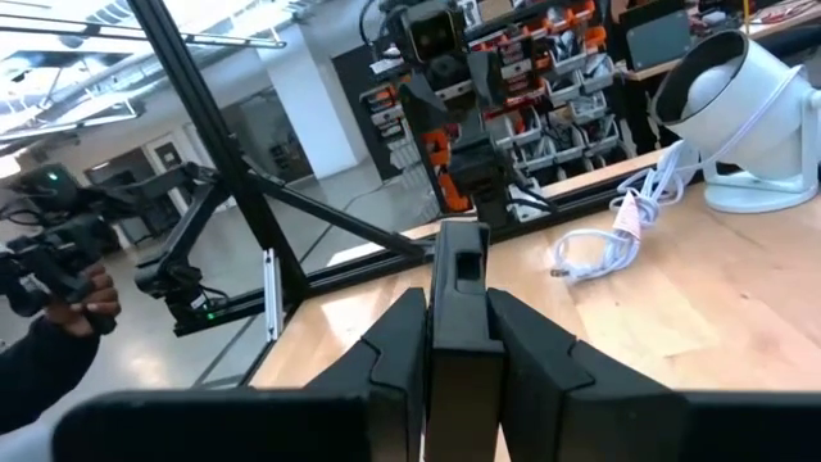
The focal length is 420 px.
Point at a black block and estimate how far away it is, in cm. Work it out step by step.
Pixel: (461, 308)
Edge pixels: (431, 340), (502, 342)
Size in pixels = sqrt((502 - 431)^2 + (342 - 340)^2) = 71 px
Actual size ≈ 1.4 cm
Depth = focal length * actual size / size in pixels = 420 * 1.4 / 71 = 8.3 cm
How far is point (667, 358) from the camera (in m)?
0.319
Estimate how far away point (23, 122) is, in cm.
422.3
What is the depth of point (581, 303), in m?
0.421
